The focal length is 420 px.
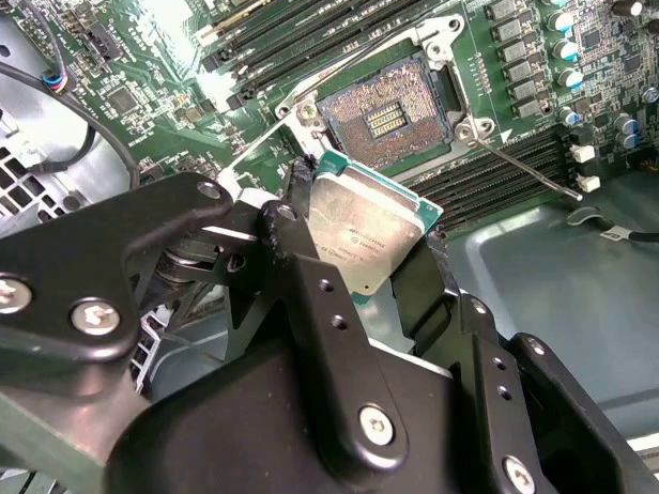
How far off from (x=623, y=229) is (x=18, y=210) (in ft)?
1.082

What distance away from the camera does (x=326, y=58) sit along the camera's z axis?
0.680ft

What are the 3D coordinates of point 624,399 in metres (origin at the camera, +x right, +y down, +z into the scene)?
(0.115, 0.059, 0.163)

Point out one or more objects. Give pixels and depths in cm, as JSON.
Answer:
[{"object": "small silver-grey square cpu", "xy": [368, 227], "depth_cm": 14.3}]

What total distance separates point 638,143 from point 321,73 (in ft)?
0.590

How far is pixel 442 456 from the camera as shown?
0.073 m

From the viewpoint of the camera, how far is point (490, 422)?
7.7 cm

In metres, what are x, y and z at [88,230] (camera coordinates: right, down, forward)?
(-0.043, -0.003, 0.076)

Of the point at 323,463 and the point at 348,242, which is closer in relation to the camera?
the point at 323,463

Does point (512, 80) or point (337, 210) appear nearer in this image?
point (337, 210)

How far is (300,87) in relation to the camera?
216 millimetres

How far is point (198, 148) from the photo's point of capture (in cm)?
23.9

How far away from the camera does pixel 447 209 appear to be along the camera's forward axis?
0.257 meters

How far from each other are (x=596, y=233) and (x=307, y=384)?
218mm

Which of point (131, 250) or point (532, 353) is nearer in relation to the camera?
point (131, 250)

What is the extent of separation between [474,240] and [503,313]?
63 millimetres

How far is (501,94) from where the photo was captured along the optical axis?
0.715 ft

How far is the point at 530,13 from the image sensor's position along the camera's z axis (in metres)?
0.195
